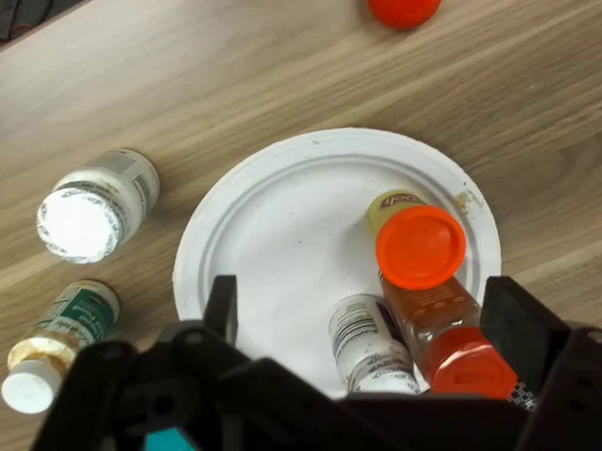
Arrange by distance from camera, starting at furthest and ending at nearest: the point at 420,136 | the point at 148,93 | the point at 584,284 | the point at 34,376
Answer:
1. the point at 584,284
2. the point at 420,136
3. the point at 148,93
4. the point at 34,376

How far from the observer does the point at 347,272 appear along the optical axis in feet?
1.069

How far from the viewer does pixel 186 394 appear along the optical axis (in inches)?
4.41

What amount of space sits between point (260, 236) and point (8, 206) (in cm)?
16.7

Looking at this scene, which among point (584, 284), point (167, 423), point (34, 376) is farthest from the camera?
point (584, 284)

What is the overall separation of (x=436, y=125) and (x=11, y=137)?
0.875 ft

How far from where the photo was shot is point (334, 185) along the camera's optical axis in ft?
0.984

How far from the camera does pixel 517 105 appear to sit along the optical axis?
29.6cm

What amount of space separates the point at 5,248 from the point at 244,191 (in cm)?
17.2

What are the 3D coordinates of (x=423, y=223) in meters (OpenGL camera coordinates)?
(0.068, 0.001, -0.260)

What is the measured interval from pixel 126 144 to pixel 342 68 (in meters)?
0.142

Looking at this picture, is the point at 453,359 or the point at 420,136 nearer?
the point at 453,359

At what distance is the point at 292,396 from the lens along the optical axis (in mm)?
87

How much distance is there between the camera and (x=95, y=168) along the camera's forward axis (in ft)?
0.767

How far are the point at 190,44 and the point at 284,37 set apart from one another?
0.055 meters

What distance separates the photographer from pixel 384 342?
0.280 m

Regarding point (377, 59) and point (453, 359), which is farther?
point (377, 59)

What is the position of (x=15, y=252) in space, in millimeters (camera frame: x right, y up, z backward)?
(-195, -18, -304)

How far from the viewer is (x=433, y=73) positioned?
11.24 inches

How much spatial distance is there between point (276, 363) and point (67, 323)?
0.700ft

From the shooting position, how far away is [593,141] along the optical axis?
30.8cm

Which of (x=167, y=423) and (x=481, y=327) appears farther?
(x=481, y=327)

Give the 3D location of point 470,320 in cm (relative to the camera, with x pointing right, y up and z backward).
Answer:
(8.8, -5.0, -24.5)
